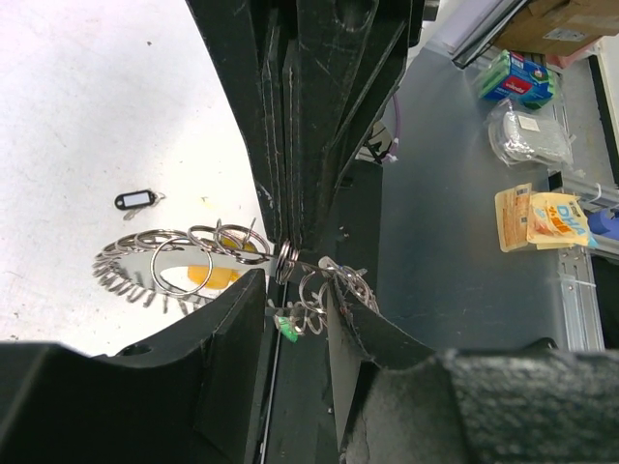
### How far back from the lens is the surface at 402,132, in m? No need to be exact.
0.67

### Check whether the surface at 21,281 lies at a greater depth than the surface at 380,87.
yes

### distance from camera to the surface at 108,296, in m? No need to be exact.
0.45

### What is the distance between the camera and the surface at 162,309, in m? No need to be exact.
0.46

